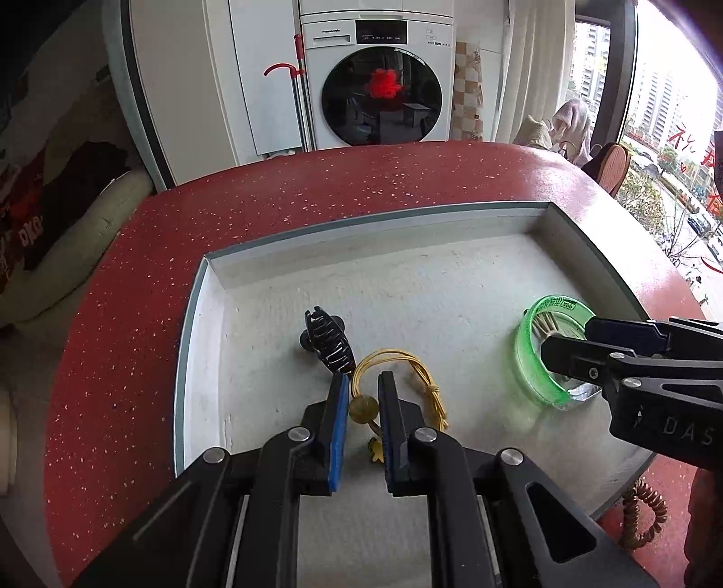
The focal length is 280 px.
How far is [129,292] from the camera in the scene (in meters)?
0.206

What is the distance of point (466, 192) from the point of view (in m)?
0.266

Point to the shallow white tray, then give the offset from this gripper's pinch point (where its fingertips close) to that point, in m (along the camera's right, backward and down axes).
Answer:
(362,281), offset (-0.001, -0.056, -0.054)

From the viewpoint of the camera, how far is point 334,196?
0.265 metres

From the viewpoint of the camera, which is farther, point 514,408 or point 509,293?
point 509,293

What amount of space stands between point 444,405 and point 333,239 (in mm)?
126

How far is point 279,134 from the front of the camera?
97.0 cm

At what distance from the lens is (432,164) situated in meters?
0.309

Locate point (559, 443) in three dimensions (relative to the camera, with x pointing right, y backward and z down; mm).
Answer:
(107, -113, 74)

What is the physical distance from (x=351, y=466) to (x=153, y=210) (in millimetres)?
419

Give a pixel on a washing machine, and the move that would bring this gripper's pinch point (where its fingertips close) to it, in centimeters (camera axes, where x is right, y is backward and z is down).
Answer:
[380,82], offset (6.1, -68.2, -91.1)

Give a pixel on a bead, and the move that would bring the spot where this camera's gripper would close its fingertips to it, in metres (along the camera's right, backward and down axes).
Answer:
(363, 410), offset (0.000, 0.017, 0.008)

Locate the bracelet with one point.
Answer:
(534, 359)

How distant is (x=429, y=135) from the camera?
103.1 cm

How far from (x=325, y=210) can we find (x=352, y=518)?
24.3 centimetres

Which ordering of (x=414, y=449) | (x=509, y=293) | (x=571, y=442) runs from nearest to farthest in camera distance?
(x=414, y=449)
(x=571, y=442)
(x=509, y=293)

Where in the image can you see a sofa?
(90, 226)

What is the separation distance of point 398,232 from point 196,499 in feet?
0.618

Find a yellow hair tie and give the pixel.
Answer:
(398,362)

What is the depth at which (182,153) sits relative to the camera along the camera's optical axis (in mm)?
679

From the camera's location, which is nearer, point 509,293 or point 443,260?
point 509,293

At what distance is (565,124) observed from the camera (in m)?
0.516

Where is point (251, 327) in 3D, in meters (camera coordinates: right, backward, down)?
(-0.072, -0.169, 0.012)
